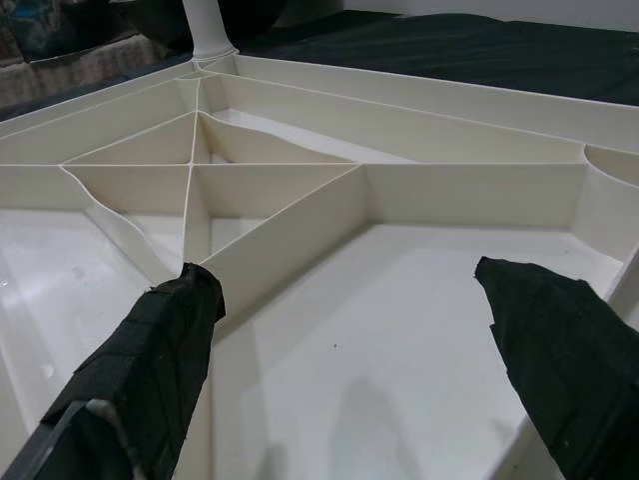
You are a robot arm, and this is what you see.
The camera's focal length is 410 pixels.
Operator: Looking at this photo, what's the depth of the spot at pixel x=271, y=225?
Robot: Somewhere near 7.3 inches.
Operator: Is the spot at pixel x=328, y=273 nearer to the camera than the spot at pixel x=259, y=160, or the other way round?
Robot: Looks like the spot at pixel x=328, y=273.
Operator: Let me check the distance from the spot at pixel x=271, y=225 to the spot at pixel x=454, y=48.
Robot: Approximately 14.7 inches.
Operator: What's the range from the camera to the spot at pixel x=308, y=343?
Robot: It's 6.6 inches away.
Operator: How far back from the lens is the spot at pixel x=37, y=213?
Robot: 11.0 inches or so.
